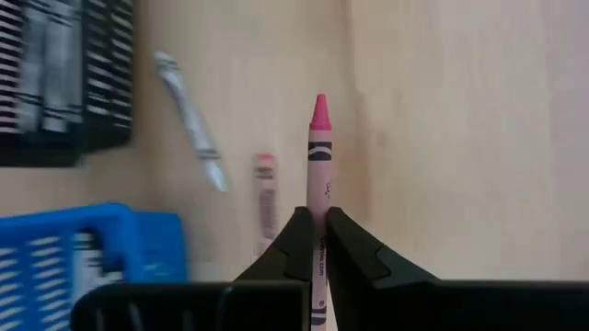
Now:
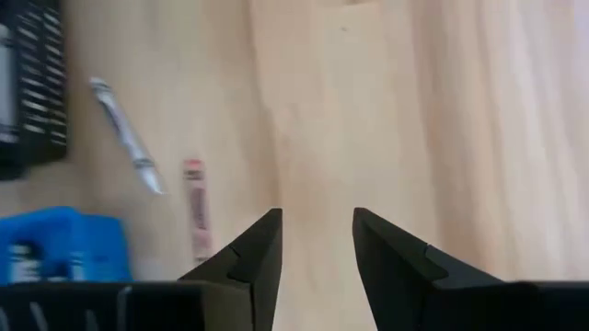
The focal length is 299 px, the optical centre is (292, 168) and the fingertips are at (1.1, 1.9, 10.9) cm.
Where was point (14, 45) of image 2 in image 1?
[81, 18]
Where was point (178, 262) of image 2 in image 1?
[237, 265]
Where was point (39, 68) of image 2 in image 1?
[105, 42]
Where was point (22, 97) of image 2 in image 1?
[87, 74]
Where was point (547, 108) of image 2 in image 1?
out of view
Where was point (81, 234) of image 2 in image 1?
[132, 235]
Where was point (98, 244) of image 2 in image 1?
[152, 244]
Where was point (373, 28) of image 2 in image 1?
out of view
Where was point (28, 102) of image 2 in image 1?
[94, 80]
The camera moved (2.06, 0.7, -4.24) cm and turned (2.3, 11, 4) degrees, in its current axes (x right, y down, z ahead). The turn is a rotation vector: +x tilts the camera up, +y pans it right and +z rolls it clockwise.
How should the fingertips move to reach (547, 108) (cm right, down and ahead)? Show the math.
Same point in image 1: out of view, so can't triangulate
Depth by eye ~ 21.5 cm
Right of the camera ~ 18.7 cm
Down from the camera ~ -4.3 cm
From the fingertips = (right, down, depth) - fingertips = (18.7, -4.3, 21.5) - (1.1, 1.9, 10.9) = (17.6, -6.2, 10.6) cm
Would closing now pinch that exact spot? no
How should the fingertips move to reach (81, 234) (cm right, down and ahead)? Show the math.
Same point in image 1: (132, 235)
Lens distortion: small
Without the rotation = (132, 235) rotated by (-2.3, -11, -4) degrees = (53, 273)
Disparity in y = 273 - 234 = 39 px
Pixels from centre = 273 - 168 = 105 px
Depth = (focal length * move down - pixels from centre * move ahead) / disparity = (299 * 0.7 - 105 * (-4.24)) / 39 = (209.3 - (-445.2)) / 39 = 654.5 / 39 = 16.8 cm
Right of the camera ~ -12.0 cm
Down from the camera ~ 3.8 cm
From the fingertips = (right, down, depth) - fingertips = (-12.0, 3.8, 16.8) - (1.1, 1.9, 10.9) = (-13.1, 1.9, 5.9) cm
Would closing now pinch that exact spot? no
